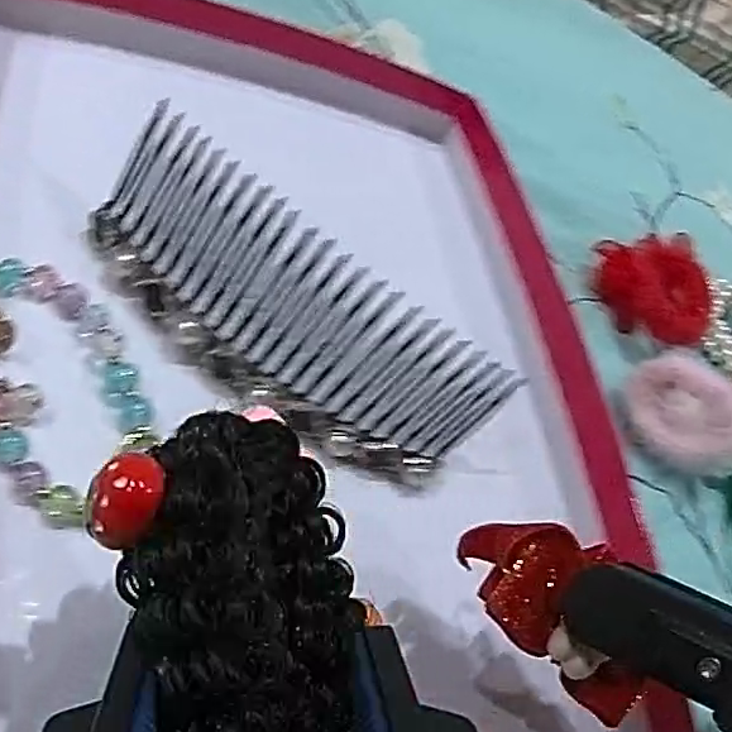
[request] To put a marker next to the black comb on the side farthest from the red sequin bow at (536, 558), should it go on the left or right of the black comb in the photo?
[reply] Left.
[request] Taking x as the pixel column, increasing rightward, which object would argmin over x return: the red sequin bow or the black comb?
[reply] The black comb.
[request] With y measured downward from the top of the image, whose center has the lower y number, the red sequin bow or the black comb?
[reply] The black comb.
